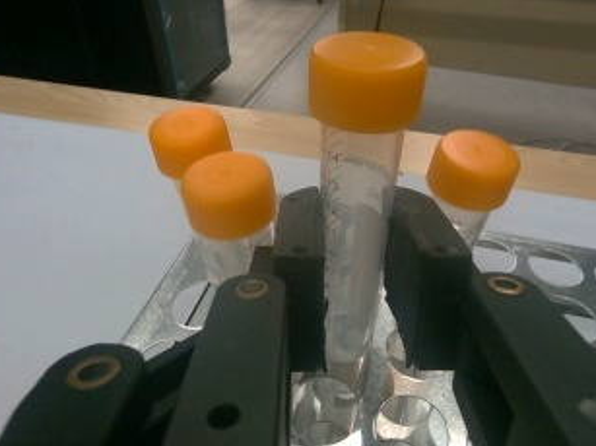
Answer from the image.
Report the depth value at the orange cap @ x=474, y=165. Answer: Roughly 10.0cm.
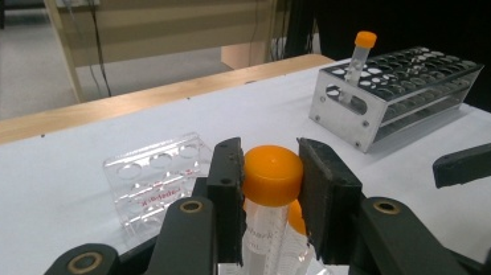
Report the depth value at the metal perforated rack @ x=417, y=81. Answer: Roughly 36.1cm.
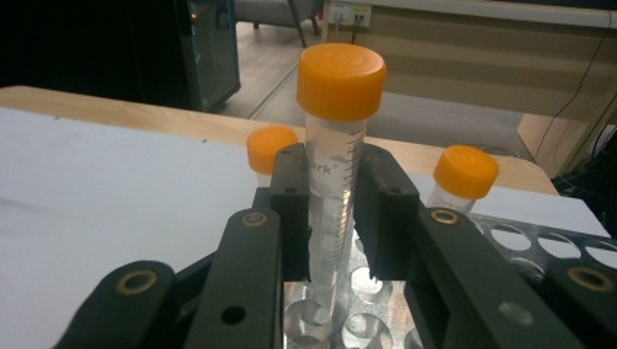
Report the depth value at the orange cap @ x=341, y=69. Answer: Roughly 6.6cm.
